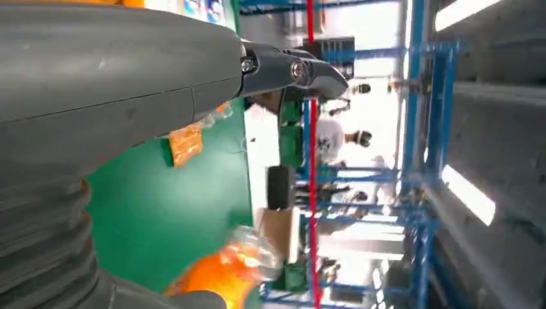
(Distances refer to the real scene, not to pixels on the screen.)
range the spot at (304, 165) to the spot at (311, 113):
0.6 meters
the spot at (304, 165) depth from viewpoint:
2.8 meters
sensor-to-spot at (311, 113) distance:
2.5 meters
